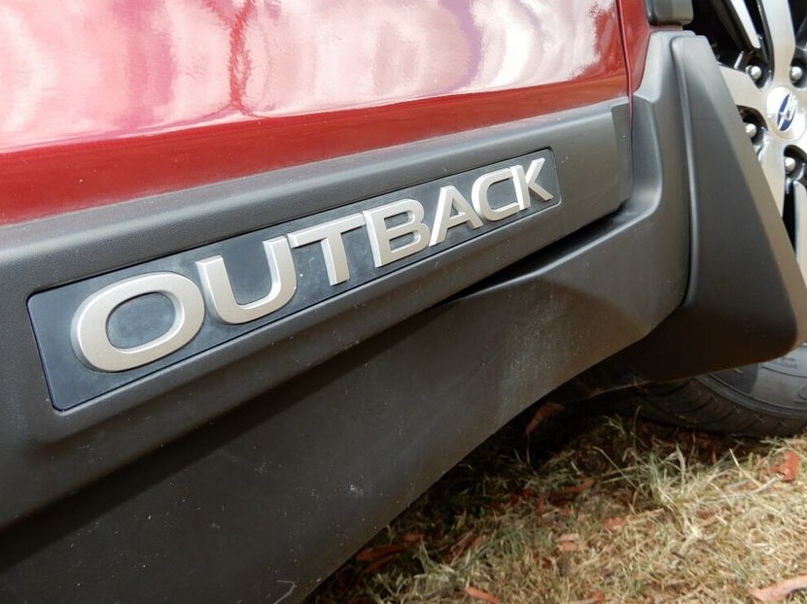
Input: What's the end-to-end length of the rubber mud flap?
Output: about 10.8 inches
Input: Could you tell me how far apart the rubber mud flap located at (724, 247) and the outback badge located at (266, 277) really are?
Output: about 17.7 inches
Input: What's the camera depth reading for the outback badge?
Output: about 21.6 inches
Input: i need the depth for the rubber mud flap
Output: about 33.5 inches
